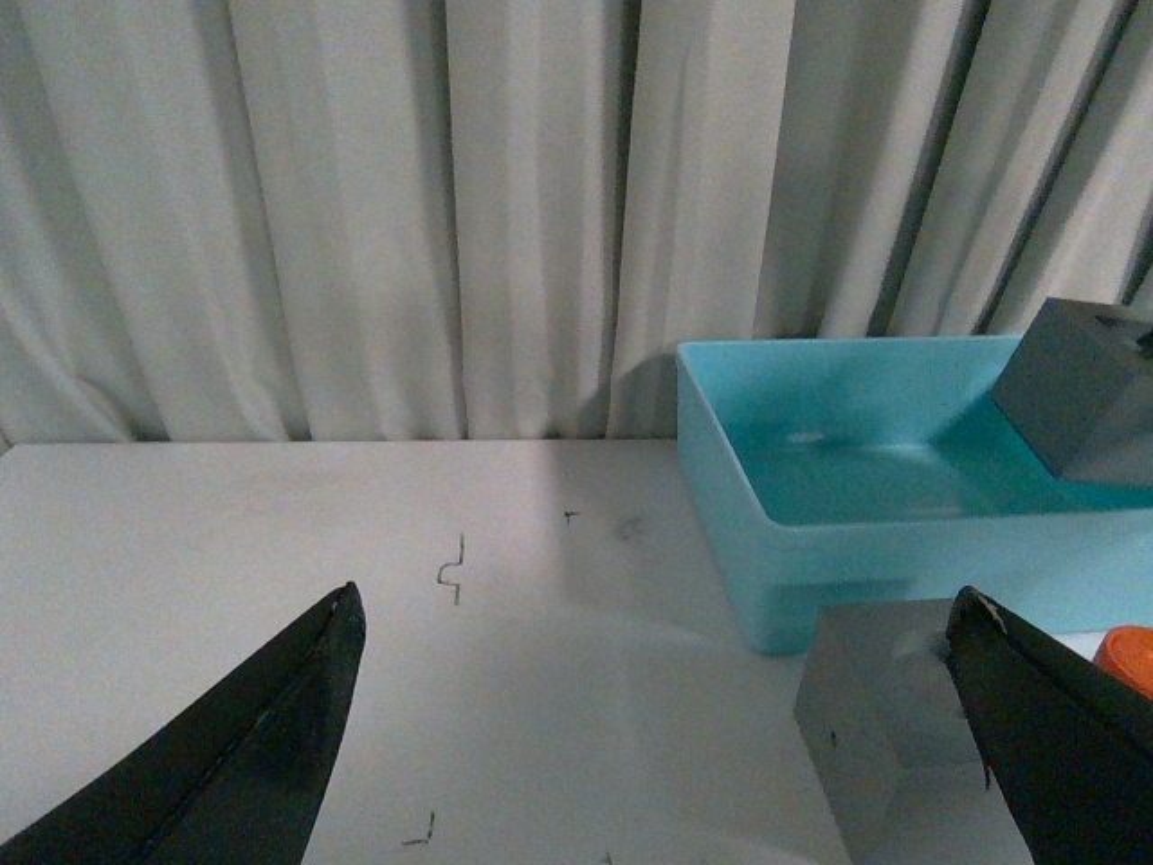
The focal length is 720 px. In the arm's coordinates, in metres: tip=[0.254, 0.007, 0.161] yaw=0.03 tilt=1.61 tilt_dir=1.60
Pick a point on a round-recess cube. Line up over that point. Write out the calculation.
Round-recess cube: pixel (883, 723)
Going straight down, the gripper lands: below the image
Error right in the image ≈ 0.123 m
Error up in the image ≈ 0.124 m
Image right, in the arm's axes = (cos(yaw), sin(yaw)) = (cos(0.03), sin(0.03)) = (1.000, 0.030)
Image up, in the arm's axes = (-sin(yaw), cos(yaw)) = (-0.030, 1.000)
Move = error right · image right + error up · image up = 0.123 · (1.000, 0.030) + 0.124 · (-0.030, 1.000) = (0.119, 0.128) m
Goal = tip + move = (0.254, 0.007) + (0.119, 0.128) = (0.373, 0.135) m
Length of the move = √(0.119² + 0.128²) = 0.175 m
Lined up to begin with (within 0.02 m)? 0.175 ≥ 0.02, so no
